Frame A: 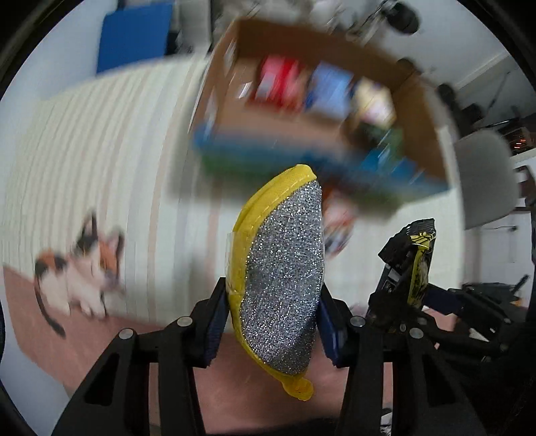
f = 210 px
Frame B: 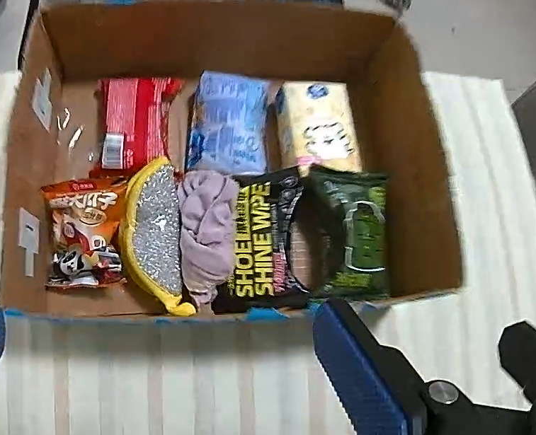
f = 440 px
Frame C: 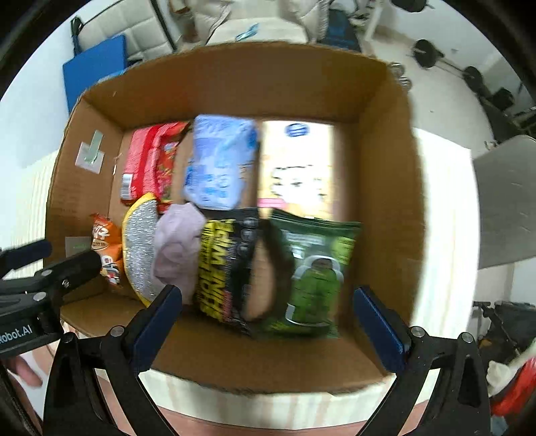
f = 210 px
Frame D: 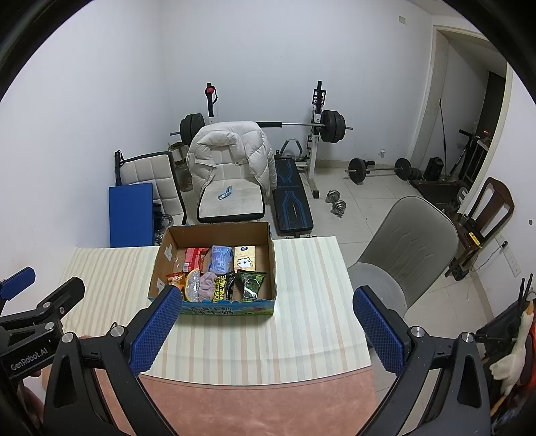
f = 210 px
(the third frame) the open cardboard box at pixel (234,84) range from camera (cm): 17
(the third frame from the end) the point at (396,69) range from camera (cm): 43
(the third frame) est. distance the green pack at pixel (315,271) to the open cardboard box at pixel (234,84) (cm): 20
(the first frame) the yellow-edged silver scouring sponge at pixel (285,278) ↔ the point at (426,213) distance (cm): 43
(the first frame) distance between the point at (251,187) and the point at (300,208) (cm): 22
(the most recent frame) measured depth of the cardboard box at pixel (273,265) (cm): 55
